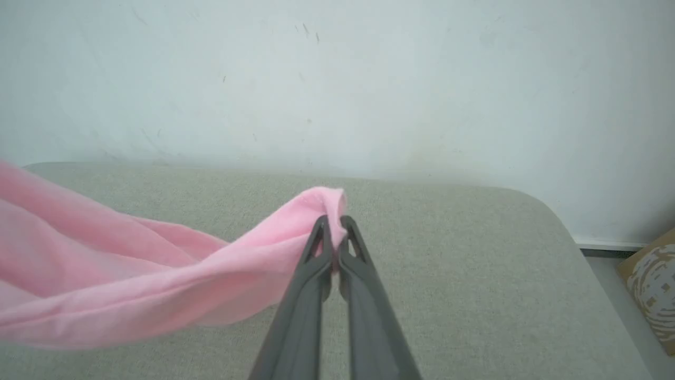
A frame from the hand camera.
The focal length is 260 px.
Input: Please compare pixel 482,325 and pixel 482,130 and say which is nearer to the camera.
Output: Pixel 482,325.
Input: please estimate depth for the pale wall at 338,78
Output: Roughly 0.455 meters.
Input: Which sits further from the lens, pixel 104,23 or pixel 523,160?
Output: Pixel 523,160.
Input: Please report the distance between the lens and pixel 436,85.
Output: Roughly 0.444 meters.
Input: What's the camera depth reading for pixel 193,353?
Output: Roughly 0.255 meters.
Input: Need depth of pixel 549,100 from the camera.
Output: Roughly 0.440 meters.
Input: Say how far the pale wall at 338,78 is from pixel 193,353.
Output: Roughly 0.435 meters.
